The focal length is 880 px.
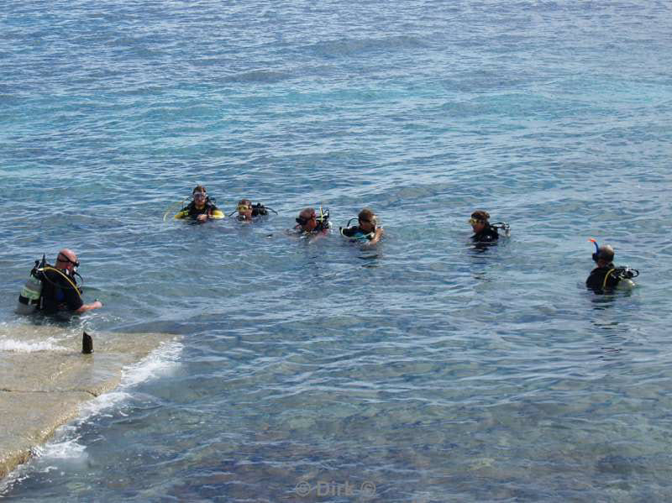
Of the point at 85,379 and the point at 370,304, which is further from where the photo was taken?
the point at 370,304

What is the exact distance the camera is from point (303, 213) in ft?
56.4

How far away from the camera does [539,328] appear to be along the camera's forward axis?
42.6 ft

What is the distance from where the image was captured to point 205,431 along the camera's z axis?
33.8 feet

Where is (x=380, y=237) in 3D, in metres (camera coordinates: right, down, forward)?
(0.86, -0.28, 17.19)

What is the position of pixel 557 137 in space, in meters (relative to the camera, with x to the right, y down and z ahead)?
(6.13, -3.16, 24.31)

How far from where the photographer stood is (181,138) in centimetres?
2569

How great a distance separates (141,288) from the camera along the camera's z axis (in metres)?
15.3

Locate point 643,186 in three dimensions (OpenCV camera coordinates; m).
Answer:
(6.99, -1.47, 19.92)

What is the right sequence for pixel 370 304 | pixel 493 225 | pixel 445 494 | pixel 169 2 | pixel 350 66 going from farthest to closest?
pixel 169 2 → pixel 350 66 → pixel 493 225 → pixel 370 304 → pixel 445 494

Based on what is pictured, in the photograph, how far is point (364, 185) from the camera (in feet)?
68.4

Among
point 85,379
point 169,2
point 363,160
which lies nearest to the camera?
point 85,379

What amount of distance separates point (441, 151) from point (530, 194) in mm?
4198

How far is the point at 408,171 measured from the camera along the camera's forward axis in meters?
21.8

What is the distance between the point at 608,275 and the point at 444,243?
379cm

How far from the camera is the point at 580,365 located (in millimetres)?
11664

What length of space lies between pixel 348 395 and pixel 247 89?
2167 centimetres

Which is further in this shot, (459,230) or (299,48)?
(299,48)

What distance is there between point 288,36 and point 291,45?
6.17 feet

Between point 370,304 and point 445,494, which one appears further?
point 370,304

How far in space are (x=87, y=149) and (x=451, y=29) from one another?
2100 cm

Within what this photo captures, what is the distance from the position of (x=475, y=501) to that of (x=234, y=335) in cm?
538

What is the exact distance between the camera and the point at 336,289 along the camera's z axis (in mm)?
14883
